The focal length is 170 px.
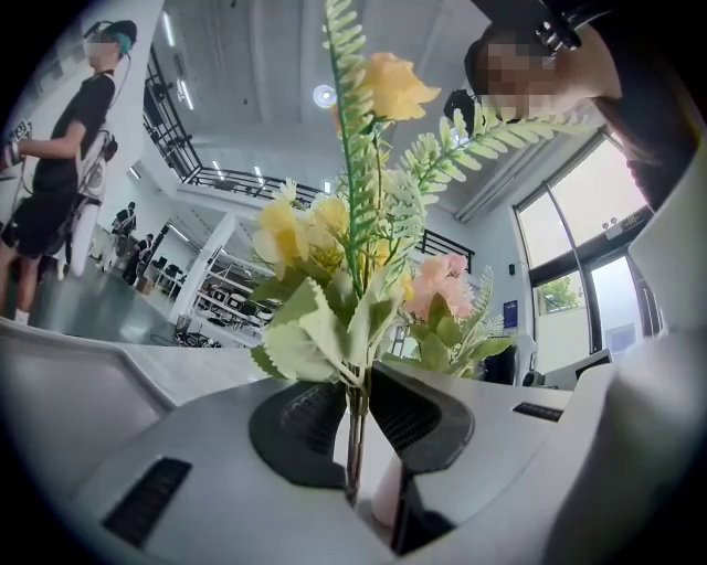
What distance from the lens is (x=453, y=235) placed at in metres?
3.69

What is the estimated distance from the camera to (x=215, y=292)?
89.93 inches

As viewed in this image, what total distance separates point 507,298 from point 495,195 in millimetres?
2295

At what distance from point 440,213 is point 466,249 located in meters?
1.18

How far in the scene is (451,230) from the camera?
147.31 inches

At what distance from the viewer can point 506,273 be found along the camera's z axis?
240.9cm

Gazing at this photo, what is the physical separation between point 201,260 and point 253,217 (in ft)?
3.88

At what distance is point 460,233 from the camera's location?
3.74 meters

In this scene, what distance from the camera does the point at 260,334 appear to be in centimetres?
288.7

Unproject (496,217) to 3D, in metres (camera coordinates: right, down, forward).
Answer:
(3.130, -1.413, 2.913)

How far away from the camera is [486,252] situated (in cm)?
303.3

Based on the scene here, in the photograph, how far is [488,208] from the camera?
10.509 feet

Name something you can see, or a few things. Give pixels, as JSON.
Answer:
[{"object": "stems", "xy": [356, 425]}]

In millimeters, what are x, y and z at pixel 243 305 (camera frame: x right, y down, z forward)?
(-1763, 376, 2326)

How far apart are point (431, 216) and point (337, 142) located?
10.883 ft
